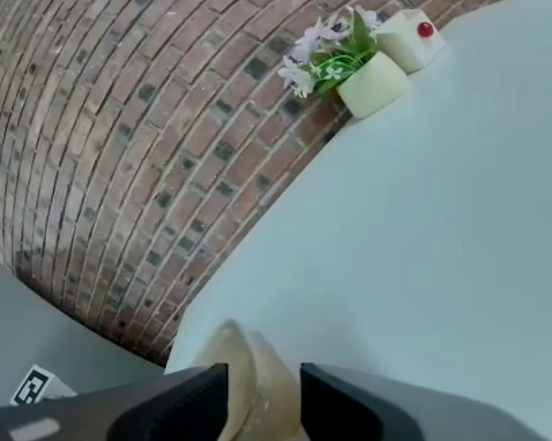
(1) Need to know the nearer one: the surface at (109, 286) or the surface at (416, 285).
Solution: the surface at (416, 285)
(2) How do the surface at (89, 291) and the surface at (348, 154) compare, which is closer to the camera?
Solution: the surface at (348, 154)
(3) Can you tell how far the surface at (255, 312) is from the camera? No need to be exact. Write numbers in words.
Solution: twenty-four centimetres
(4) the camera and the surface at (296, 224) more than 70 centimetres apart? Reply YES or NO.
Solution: NO
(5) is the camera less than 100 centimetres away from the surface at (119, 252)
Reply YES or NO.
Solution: YES
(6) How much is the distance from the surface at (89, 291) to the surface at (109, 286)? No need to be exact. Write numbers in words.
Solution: eleven centimetres
